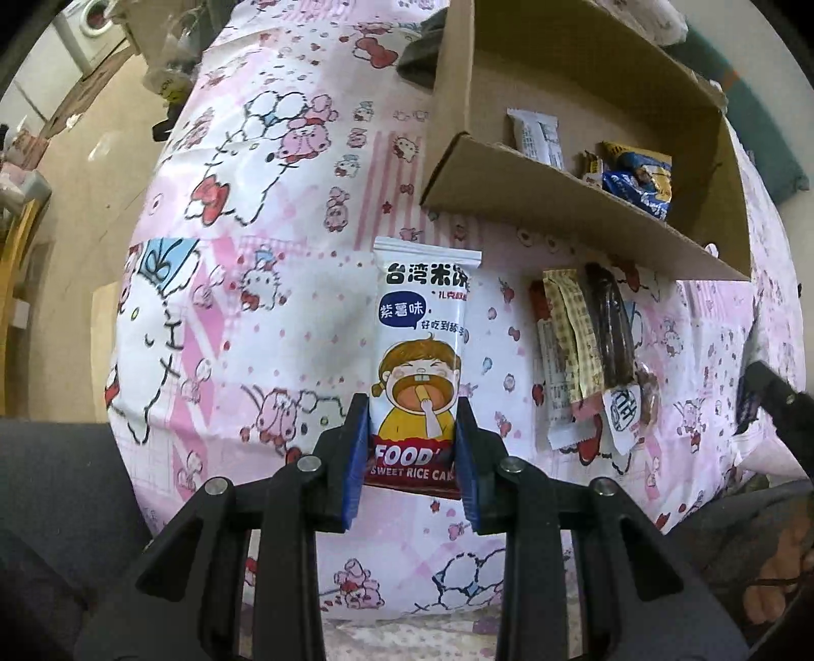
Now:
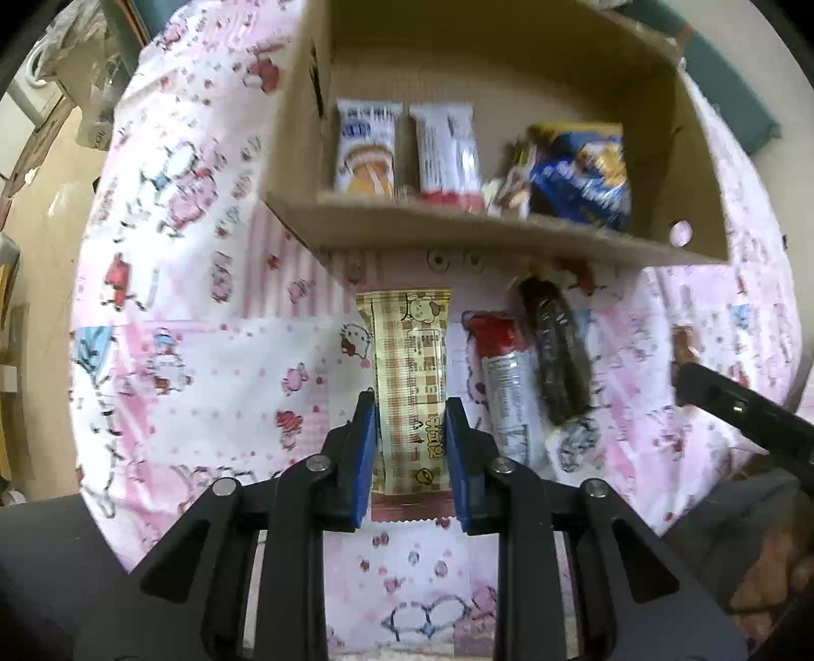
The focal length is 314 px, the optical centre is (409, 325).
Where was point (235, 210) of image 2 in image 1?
[353, 156]
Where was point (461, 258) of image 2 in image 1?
[542, 239]
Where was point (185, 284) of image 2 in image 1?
[297, 209]
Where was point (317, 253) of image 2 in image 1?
[427, 210]
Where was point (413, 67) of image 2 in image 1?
[512, 75]
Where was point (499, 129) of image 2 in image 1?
[576, 141]
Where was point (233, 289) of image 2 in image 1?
[348, 222]
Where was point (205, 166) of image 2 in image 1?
[317, 115]
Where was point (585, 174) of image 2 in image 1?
[642, 187]
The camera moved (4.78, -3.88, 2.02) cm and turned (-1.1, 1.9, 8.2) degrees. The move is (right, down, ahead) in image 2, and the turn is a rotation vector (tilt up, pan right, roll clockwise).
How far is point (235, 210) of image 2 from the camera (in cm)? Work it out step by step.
Match in image 1: (353, 156)
Lens distortion: too large to triangulate
Depth ≈ 16.7 cm
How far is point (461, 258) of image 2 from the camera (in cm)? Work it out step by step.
Match in image 1: (542, 239)
Lens distortion: too large to triangulate
Depth ≈ 18.9 cm
